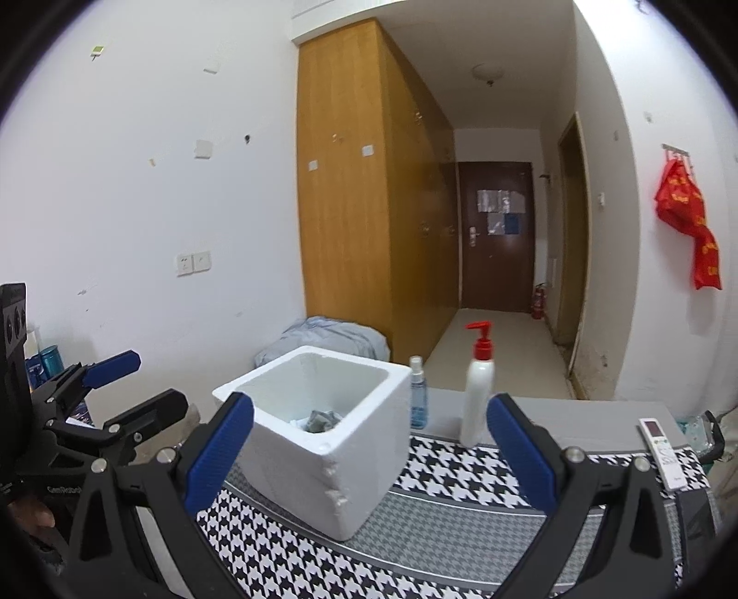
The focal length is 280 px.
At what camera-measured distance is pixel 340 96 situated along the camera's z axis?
1286mm

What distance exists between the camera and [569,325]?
2.276 meters

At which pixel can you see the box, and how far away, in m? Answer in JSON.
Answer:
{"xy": [323, 438], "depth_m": 0.219}

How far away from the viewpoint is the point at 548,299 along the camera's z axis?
2930 millimetres

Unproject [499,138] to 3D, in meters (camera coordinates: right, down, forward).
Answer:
(1.752, -2.356, 2.969)

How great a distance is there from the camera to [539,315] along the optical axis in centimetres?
318.2

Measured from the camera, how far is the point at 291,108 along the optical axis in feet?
4.568

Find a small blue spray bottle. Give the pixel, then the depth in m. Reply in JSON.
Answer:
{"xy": [418, 396], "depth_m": 0.448}

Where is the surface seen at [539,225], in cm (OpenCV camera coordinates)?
(222.0, -115.5, 308.1)

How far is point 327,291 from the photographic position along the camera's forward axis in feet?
5.549

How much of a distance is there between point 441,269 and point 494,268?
1.342m

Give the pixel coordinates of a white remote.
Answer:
[662,454]

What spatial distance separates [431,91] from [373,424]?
10.084 ft

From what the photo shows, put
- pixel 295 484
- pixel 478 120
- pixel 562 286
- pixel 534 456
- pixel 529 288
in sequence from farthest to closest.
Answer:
pixel 529 288, pixel 478 120, pixel 562 286, pixel 295 484, pixel 534 456

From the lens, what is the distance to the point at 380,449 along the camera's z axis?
0.282m

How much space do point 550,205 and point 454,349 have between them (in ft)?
7.078

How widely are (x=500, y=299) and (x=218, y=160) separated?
3.612 metres

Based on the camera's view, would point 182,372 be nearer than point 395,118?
Yes

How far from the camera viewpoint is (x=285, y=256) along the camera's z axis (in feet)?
5.170
